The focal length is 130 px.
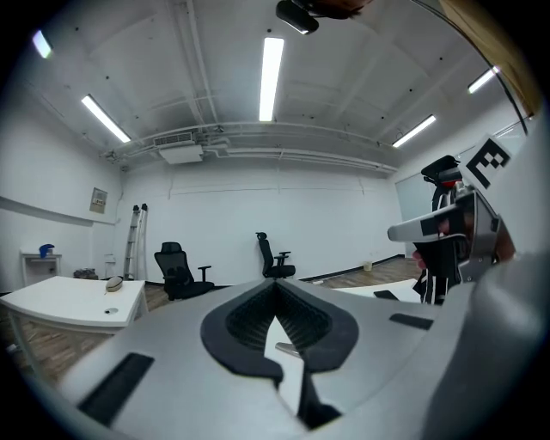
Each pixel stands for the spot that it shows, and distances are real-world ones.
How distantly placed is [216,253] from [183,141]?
7.361ft

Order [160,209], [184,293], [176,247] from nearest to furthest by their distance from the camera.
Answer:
[184,293] < [176,247] < [160,209]

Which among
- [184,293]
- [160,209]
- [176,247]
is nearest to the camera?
[184,293]

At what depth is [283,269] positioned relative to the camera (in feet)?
7.32

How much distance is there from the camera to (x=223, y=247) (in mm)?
2476

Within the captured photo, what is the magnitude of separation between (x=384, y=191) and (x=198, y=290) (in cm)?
515.5

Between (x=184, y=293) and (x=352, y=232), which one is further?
(x=352, y=232)

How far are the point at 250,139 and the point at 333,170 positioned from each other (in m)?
2.23

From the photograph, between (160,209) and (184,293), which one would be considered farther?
(160,209)

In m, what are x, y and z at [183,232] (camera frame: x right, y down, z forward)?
(-1.897, 0.301, 2.372)

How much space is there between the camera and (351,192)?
3144 millimetres

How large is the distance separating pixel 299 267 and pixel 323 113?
3567 millimetres

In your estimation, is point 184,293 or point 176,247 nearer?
point 184,293

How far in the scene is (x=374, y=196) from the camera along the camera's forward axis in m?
3.25

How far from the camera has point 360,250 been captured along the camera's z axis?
2.90m

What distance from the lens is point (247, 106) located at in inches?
78.36

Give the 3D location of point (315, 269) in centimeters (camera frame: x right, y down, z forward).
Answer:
(91.0, 114.2, 269.4)

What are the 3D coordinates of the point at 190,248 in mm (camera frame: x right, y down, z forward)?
(-1722, 630, 2346)

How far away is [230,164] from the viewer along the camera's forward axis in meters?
2.80

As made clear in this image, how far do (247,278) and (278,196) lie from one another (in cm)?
185.0

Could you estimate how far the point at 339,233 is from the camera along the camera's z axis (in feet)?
9.50

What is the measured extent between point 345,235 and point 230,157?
333.0 centimetres

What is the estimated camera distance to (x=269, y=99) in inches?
53.27
